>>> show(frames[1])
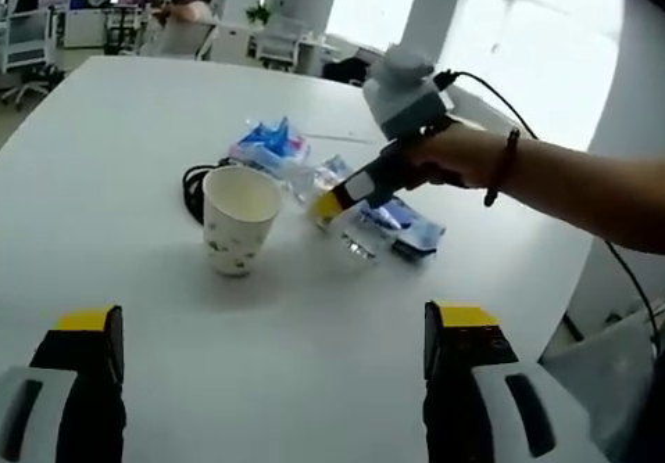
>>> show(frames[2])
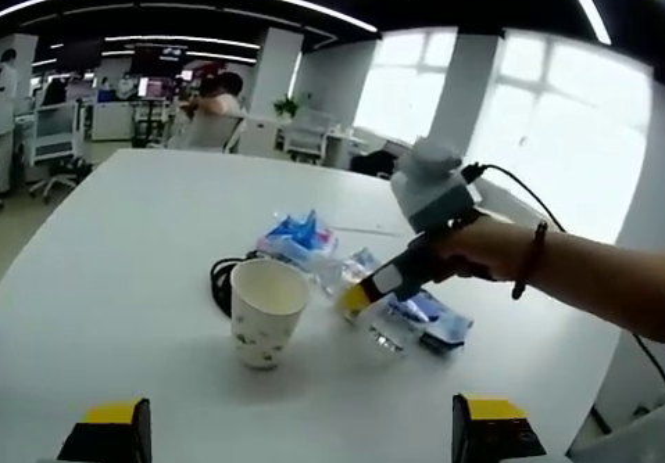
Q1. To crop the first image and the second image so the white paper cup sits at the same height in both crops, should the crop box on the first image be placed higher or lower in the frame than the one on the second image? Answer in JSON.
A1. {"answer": "higher"}

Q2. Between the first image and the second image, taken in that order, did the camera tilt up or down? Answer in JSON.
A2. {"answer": "up"}

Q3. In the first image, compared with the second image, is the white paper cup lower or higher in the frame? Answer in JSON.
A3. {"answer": "higher"}

